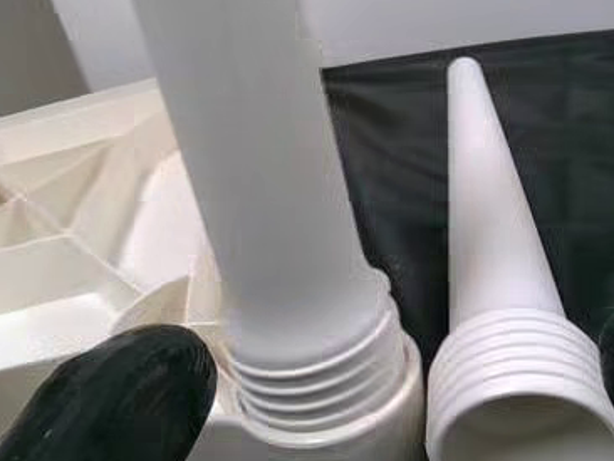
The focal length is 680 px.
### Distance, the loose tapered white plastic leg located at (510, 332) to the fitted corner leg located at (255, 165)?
0.079 meters

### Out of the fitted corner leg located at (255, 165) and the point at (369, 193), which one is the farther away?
the point at (369, 193)

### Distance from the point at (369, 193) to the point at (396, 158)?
0.048 meters

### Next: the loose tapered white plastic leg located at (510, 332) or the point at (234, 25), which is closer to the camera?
the point at (234, 25)

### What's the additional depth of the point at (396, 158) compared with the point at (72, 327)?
0.102 meters

